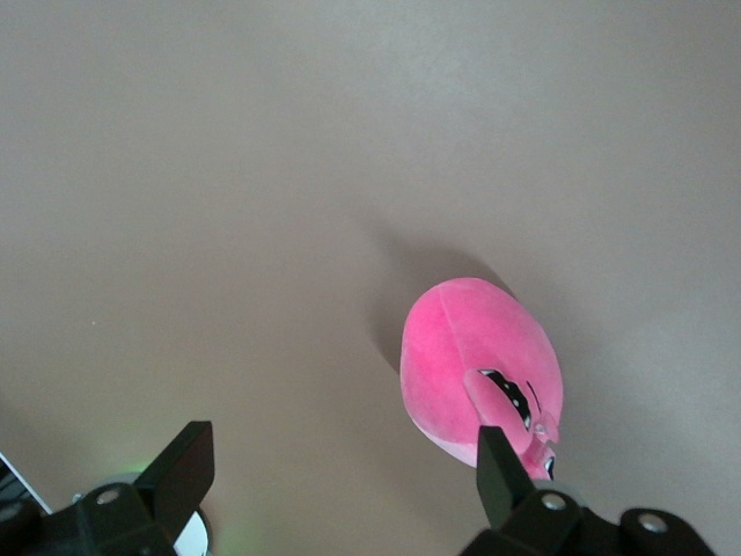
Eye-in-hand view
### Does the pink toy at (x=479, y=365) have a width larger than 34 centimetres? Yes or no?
no

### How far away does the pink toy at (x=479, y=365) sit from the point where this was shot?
~349 millimetres

